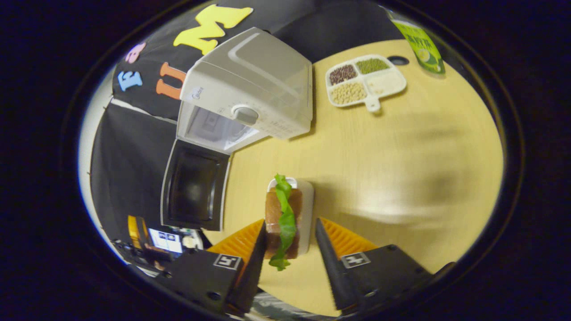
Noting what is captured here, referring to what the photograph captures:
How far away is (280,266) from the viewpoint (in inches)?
3.92

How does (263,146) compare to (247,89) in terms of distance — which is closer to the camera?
(247,89)

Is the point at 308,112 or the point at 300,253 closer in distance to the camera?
the point at 300,253

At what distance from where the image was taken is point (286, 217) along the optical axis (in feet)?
0.375

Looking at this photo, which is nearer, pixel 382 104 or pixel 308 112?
pixel 382 104

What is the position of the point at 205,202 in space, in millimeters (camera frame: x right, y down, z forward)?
(-308, 167, 451)

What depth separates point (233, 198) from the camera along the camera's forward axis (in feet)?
1.421

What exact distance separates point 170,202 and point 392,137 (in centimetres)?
61.4

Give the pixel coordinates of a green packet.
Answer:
(421, 47)

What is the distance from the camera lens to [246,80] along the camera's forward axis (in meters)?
0.161

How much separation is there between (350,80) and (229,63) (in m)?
0.222

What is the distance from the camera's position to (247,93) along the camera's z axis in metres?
0.162

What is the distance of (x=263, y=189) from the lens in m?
0.325

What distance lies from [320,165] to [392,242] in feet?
0.585

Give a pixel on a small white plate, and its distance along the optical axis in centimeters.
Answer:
[307,214], 19.5 centimeters

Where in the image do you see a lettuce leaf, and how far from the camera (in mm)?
(283, 218), 114 mm

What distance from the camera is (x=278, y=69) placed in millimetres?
211

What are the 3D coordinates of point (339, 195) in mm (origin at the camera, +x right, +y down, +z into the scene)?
(75, 54, 191)

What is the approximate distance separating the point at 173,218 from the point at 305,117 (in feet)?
1.766

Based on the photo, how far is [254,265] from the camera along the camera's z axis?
0.070 meters
